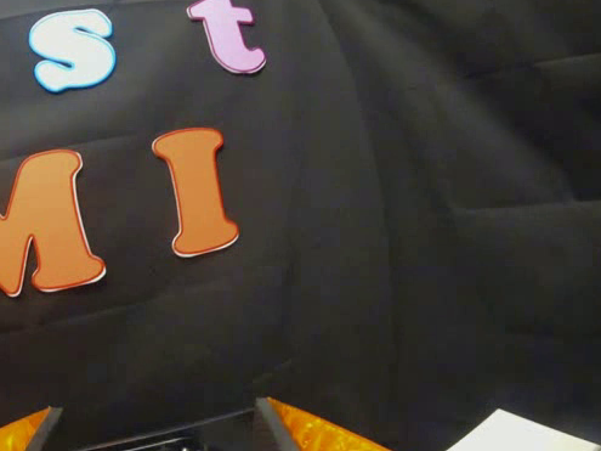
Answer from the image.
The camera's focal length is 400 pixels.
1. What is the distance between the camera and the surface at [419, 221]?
approximately 124.3 cm
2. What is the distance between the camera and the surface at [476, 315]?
approximately 113.6 cm
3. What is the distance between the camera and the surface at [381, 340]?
approximately 125.8 cm
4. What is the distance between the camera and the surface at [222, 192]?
approximately 99.9 cm
